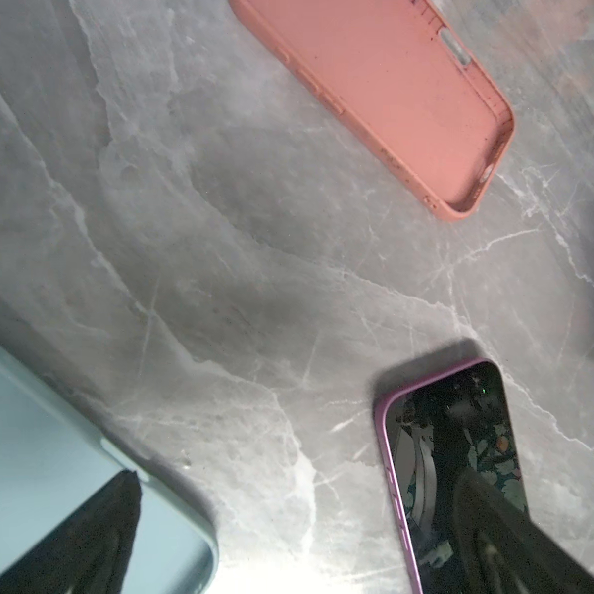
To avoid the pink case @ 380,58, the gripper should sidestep left.
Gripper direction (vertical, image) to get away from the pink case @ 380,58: down.
